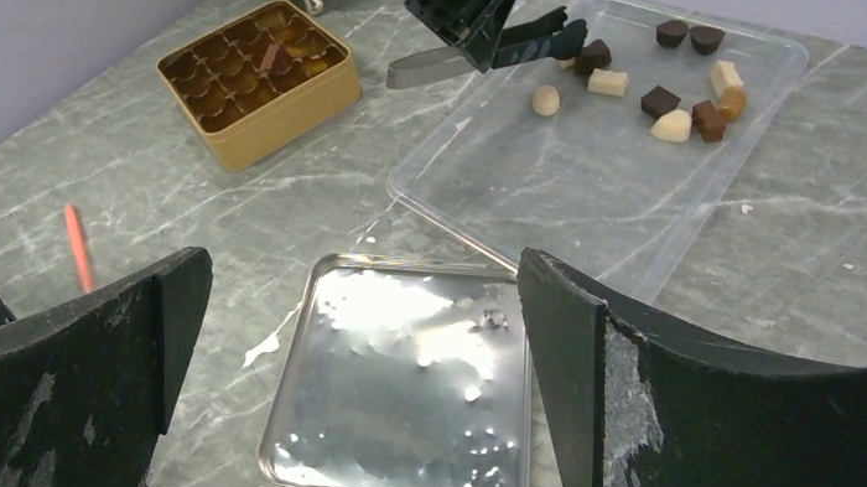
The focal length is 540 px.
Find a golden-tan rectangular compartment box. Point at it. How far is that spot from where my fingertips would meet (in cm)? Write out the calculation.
Where the fingertips would meet: at (362, 261), depth ≈ 14.9 cm
Golden-tan rectangular compartment box: at (252, 108), depth ≈ 57.6 cm
Forward = object depth - fingertip depth = 57.6 - 14.9 = 42.7 cm
Right of the fingertips ≈ -13.5 cm
Down from the fingertips ≈ -11.0 cm
Total distance = √(forward² + right² + down²) = √(42.7² + (-13.5)² + (-11.0)²) = 46.1 cm
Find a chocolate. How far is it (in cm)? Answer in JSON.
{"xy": [660, 102], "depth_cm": 50.9}
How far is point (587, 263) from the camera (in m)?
0.435
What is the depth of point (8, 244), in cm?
56.9
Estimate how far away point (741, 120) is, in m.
0.495
